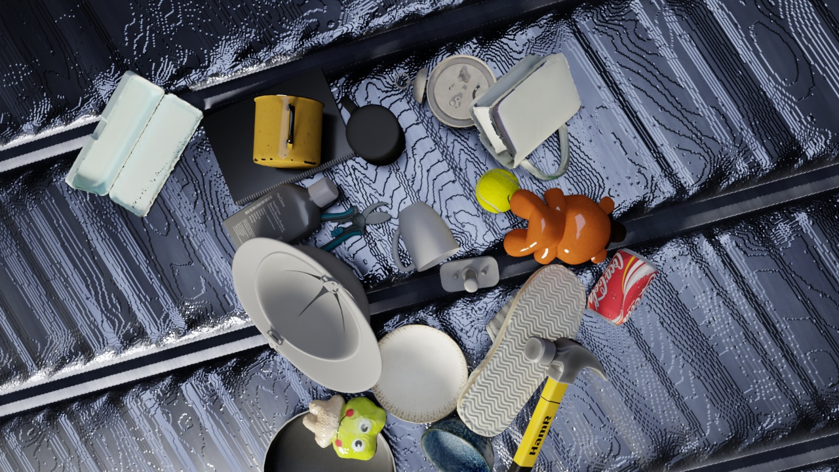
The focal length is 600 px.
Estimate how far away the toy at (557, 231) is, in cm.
86.5
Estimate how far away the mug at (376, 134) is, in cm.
89.0
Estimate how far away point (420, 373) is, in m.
0.87
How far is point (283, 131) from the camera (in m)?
0.82
